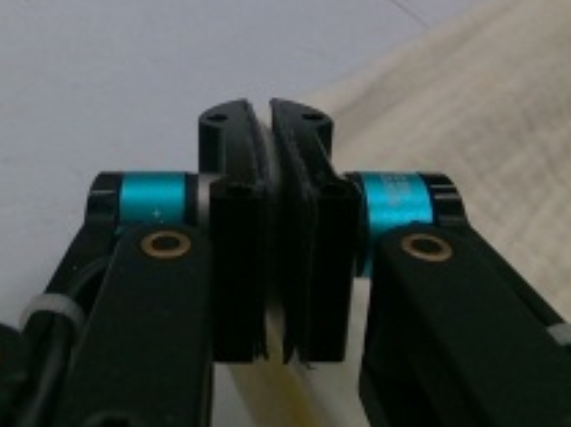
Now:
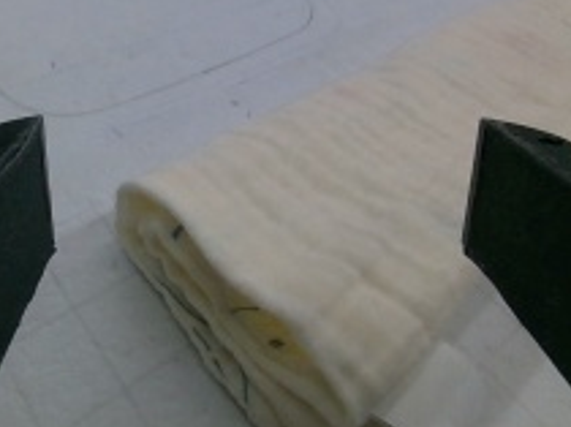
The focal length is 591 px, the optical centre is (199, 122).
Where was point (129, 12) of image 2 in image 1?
hidden
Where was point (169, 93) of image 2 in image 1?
hidden
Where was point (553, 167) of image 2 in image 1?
on the gripper
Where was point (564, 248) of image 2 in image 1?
on the gripper
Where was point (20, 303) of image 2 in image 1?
on the gripper
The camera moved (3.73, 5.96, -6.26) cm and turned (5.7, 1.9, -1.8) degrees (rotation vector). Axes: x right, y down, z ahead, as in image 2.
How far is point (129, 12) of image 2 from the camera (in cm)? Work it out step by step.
Match in image 1: hidden, so can't triangulate
Estimated depth ≈ 23.7 cm
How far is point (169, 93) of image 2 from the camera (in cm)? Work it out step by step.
Match in image 1: hidden, so can't triangulate
Estimated depth ≈ 20.4 cm
